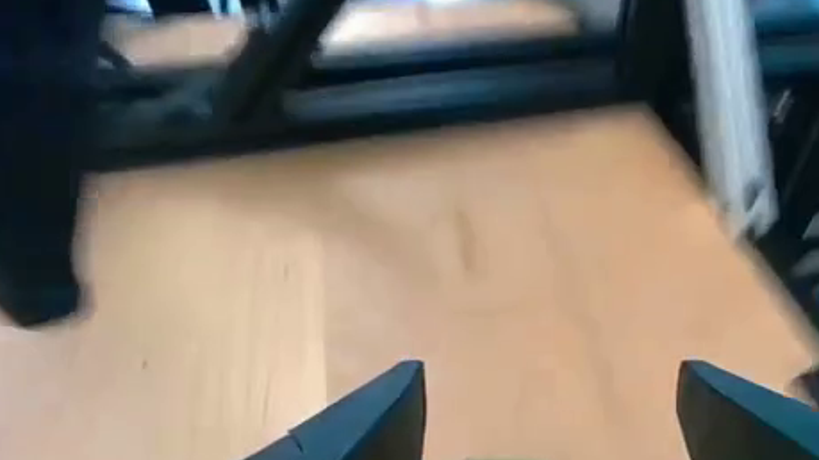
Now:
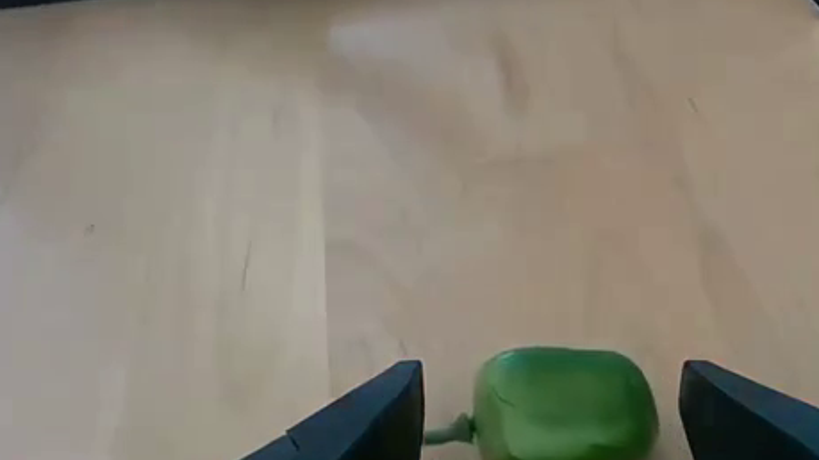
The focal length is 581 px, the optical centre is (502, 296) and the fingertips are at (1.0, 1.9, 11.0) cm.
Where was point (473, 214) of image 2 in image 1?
[436, 354]
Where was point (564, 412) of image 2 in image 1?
out of view
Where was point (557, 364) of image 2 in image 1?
out of view
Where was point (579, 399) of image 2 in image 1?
out of view
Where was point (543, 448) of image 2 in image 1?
out of view
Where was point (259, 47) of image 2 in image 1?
[276, 209]
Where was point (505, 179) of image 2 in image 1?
[461, 326]
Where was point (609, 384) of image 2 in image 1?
out of view
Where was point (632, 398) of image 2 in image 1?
out of view
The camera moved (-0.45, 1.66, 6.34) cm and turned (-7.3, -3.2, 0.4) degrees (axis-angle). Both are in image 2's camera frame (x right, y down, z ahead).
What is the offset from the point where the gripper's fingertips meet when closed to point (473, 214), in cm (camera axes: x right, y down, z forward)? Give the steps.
In image 1: (436, 354)
Lens distortion: small
With the camera's turn undone = (436, 354) rotated by (7.3, 3.2, -0.4) degrees = (469, 280)
Disparity in y = 280 − 214 = 66 px
Pixels from centre = 280 − 296 = -16 px
Depth = (focal length × move down − pixels from centre × move ahead) / disparity = (581 × 1.66 − (-16) × 6.34) / 66 = (964.46 − (-101.44)) / 66 = 1065.9 / 66 = 16.2 cm
Right of the camera = (x − centre x) × depth / focal length = (473 − 502) × 16.2 / 581 = -0.8 cm
Down from the camera = (y − centre y) × depth / focal length = (214 − 296) × 16.2 / 581 = -2.3 cm
Offset = (right, down, depth) − fingertips = (-0.8, -2.3, 16.2) − (1.0, 1.9, 11.0) = (-1.8, -4.2, 5.2) cm
Between the fingers? no
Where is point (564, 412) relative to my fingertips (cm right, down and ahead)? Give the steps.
In image 1: out of view, so can't triangulate
Estimated depth ≈ 10.2 cm
Right of the camera = (x − centre x) × depth / focal length = (564 − 502) × 10.2 / 581 = 1.1 cm
Down from the camera = (y − centre y) × depth / focal length = (412 − 296) × 10.2 / 581 = 2.0 cm
Offset = (right, down, depth) − fingertips = (1.1, 2.0, 10.2) − (1.0, 1.9, 11.0) = (0.1, 0.1, -0.8) cm
Between the fingers? yes
